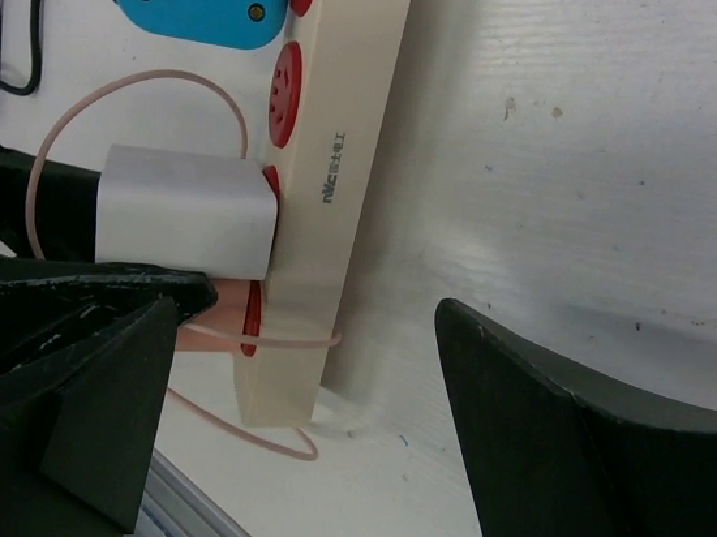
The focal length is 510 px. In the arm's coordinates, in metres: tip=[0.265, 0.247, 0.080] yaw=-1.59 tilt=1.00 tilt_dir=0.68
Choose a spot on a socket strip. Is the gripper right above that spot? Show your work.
Socket strip: at (347, 34)
Going straight down, the gripper lands at: (430, 275)
Offset right in the image ≈ -0.001 m
Offset up in the image ≈ 0.079 m
Image right, in the arm's axes = (cos(yaw), sin(yaw)) = (cos(-1.59), sin(-1.59)) = (-0.019, -1.000)
Image up, in the arm's axes = (-sin(yaw), cos(yaw)) = (1.000, -0.019)
Move = offset right · image right + offset up · image up = -0.001 · (-0.019, -1.000) + 0.079 · (1.000, -0.019) = (0.079, -0.001) m
New position = tip + move = (0.265, 0.247) + (0.079, -0.001) = (0.344, 0.246) m
Length of the move = √(0.079² + (-0.001)²) = 0.079 m
Lined up (within 0.02 m)? 0.079 ≥ 0.02, so no
